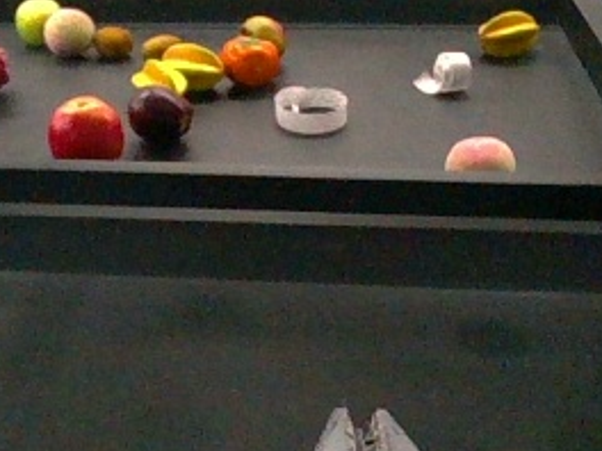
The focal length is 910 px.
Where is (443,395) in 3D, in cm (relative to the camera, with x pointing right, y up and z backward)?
(11.9, -14.3, -77.0)

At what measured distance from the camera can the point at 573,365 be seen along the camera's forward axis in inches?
31.53

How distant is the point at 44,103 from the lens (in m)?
1.284

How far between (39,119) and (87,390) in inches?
22.39

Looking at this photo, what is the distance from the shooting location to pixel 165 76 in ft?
4.147

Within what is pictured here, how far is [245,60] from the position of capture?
4.317 ft

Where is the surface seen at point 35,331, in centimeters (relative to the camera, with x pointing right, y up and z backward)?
(-24.9, -9.9, -84.2)

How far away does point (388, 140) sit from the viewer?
1173 mm

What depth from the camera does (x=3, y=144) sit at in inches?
45.87

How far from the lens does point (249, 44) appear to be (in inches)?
52.22

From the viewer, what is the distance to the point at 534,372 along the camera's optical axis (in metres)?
0.792

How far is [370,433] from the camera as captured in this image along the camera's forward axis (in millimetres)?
92

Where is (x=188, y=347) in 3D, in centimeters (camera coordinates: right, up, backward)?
(-10.3, -11.1, -82.3)
